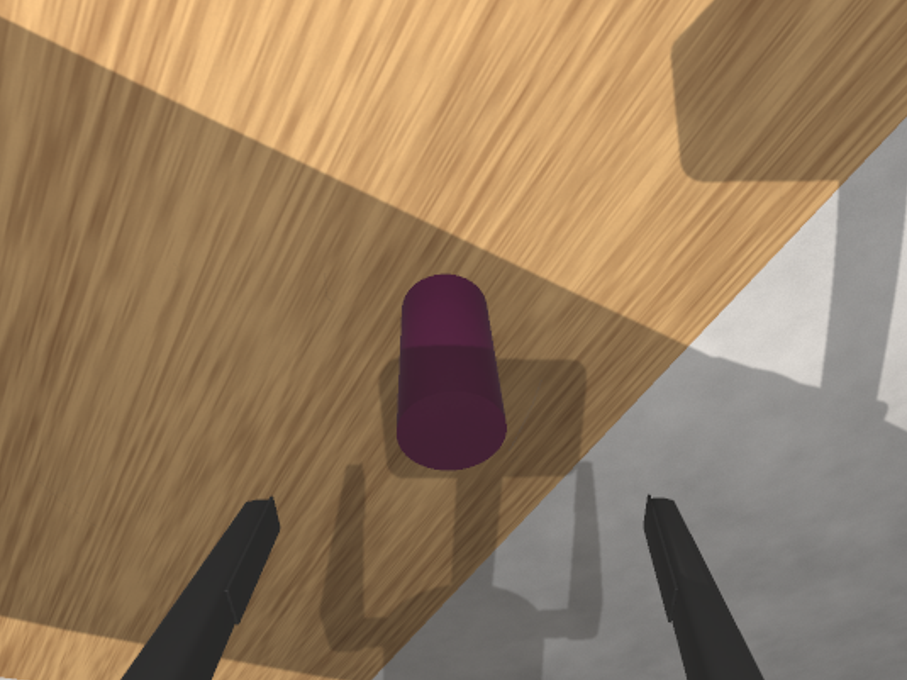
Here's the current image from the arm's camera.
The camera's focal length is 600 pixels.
Is my end effector aligned on the cylinder at (x=448, y=377) inside 2.8 centimeters? Yep
What is the forward (approach-axis) distance from the jaw tips to the cylinder at (x=448, y=377)? Use cm. 3.9 centimeters
How far must the fingertips go to be at point (x=383, y=341)? Use cm. 10.1 centimeters
